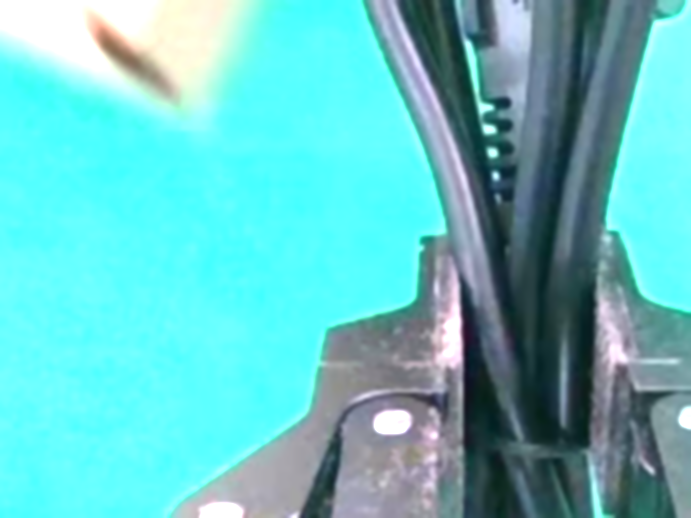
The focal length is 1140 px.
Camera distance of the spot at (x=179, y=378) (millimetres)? 269 mm.
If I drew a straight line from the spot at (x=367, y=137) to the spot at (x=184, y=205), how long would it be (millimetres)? 47 mm.
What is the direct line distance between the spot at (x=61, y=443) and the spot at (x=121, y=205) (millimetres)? 58 mm.
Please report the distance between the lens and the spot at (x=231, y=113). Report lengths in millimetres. 280 mm.
